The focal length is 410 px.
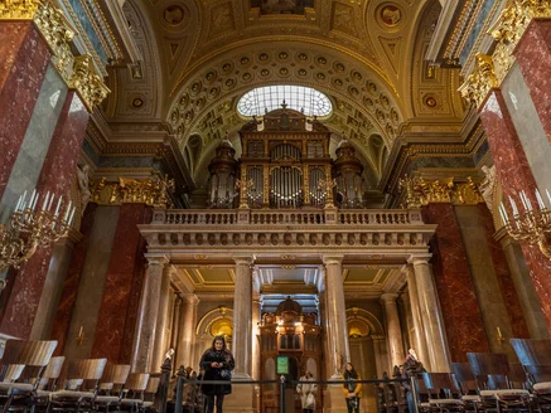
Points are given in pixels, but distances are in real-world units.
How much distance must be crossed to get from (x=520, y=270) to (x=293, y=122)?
9.89m

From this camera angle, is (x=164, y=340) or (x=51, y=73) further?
(x=164, y=340)

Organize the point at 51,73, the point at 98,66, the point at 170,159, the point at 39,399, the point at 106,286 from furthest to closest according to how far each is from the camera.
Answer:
the point at 170,159
the point at 106,286
the point at 98,66
the point at 51,73
the point at 39,399

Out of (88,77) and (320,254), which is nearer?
(88,77)

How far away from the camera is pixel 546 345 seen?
4.43 m

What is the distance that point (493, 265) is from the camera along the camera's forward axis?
1184cm

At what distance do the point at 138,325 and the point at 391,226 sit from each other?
769 cm

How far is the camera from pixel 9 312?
19.6 feet

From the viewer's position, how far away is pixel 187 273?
14.6 meters

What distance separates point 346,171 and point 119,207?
8.33 metres

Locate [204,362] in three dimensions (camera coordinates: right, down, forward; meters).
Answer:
(-1.05, 2.32, 6.16)

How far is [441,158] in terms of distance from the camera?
13.7 meters

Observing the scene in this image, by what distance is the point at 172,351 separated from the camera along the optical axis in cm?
870

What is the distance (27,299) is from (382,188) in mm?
13464

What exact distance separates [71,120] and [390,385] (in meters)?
8.73

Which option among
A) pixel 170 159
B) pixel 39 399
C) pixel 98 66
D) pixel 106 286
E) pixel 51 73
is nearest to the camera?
pixel 39 399

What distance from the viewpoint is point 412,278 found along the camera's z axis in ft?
40.2

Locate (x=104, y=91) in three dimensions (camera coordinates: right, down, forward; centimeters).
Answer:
(-360, -242, 868)

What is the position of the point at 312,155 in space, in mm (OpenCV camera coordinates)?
(1431, -1992, 16016)

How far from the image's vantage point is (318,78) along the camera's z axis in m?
17.1

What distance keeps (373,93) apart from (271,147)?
14.7 feet

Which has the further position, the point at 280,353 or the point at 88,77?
the point at 280,353

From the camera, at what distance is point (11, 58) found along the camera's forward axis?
632cm
